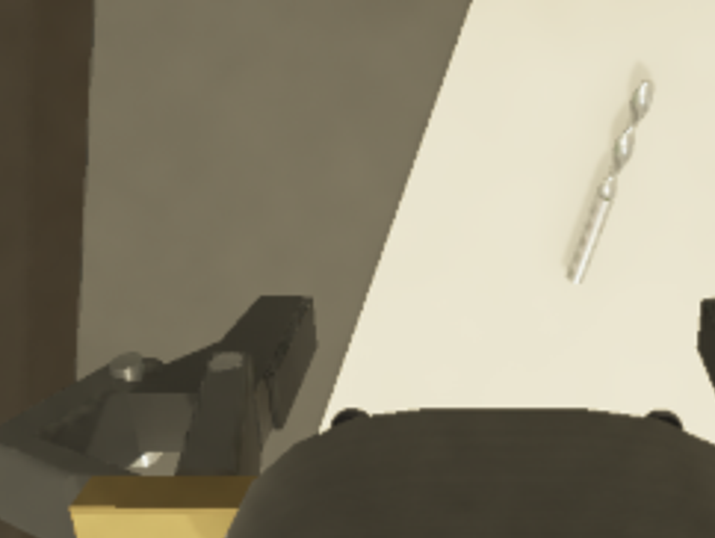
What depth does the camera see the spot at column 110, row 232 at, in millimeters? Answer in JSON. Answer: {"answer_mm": 379}
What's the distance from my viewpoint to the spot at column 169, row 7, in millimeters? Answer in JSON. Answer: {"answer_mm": 323}
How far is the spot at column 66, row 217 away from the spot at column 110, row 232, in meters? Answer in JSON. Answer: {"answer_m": 0.672}
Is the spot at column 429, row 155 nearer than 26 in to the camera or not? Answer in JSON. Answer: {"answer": true}
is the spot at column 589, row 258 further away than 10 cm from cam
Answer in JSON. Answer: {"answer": true}
